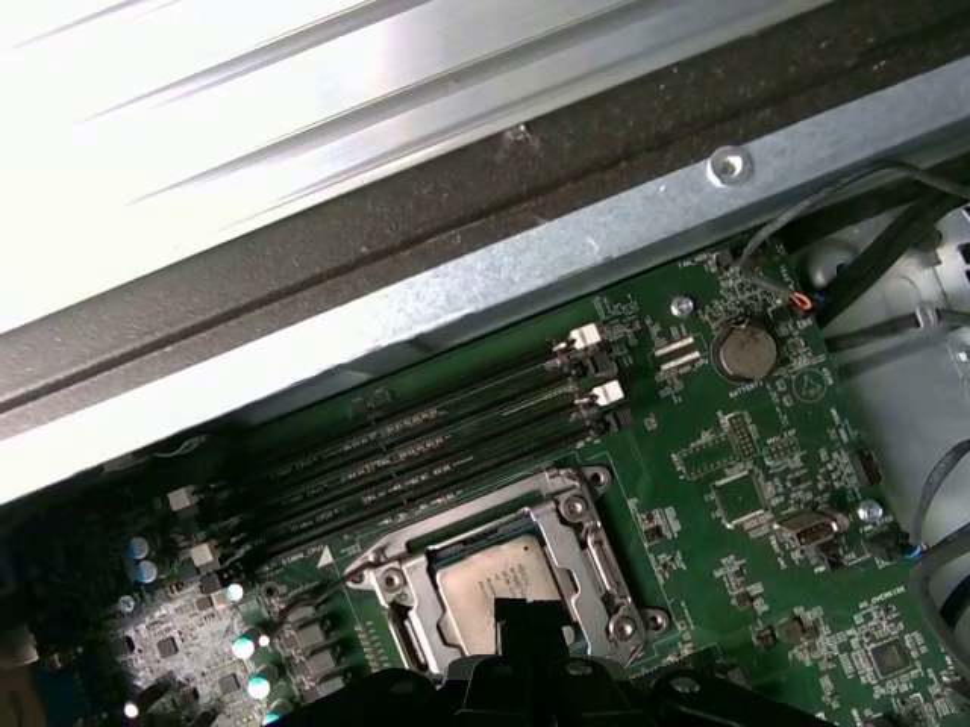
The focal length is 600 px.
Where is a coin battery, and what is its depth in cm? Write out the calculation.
Position in the image: (744, 352)
Endpoints: (723, 329), (768, 374)
Apparent size = √((768 − 723)² + (374 − 329)²) = 64 px
Real size ≈ 2.2 cm
Depth = focal length × real size / apparent size = 600 × 2.2 / 64 = 20.6 cm
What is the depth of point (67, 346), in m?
0.07
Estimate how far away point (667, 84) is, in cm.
6.9
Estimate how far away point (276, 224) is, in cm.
7.0
